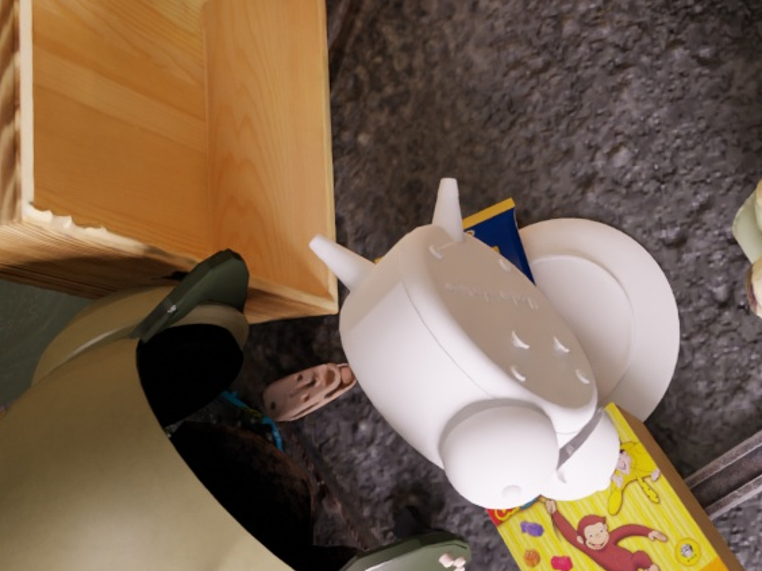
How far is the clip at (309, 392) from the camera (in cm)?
73.9
